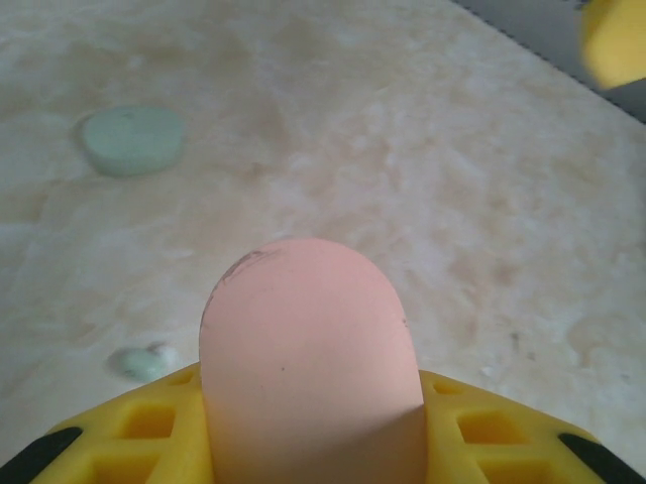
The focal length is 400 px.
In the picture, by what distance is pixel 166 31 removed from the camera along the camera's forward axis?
0.330 meters

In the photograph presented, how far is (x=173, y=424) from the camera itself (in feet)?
0.228

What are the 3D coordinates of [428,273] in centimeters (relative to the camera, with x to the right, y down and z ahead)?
(8.4, 2.1, 29.7)

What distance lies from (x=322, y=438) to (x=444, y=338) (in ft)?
0.749

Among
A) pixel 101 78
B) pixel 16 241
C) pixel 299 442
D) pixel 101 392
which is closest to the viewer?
pixel 299 442

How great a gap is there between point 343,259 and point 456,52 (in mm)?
453

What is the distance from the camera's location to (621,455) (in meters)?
0.275

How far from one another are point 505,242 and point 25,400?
34.3 cm

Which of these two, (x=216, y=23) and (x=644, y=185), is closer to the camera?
(x=216, y=23)

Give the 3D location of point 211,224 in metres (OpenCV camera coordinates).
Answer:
(-0.070, -0.014, 0.264)

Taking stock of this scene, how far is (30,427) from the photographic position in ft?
0.624

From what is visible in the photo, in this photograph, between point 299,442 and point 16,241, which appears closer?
point 299,442

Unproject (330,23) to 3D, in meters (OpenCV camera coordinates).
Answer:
(0.015, -0.225, 0.399)

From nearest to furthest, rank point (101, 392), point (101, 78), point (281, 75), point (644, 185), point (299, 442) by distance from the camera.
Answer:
point (299, 442), point (101, 392), point (101, 78), point (281, 75), point (644, 185)

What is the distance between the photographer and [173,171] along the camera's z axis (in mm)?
274

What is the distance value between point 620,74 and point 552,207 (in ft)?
0.906

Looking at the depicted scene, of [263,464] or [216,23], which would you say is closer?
[263,464]

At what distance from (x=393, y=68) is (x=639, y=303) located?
314 mm

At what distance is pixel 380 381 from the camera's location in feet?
0.232

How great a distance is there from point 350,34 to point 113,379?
0.373 meters

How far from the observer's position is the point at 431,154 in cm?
35.6

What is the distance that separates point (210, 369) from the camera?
0.234ft

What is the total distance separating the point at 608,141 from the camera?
450 mm
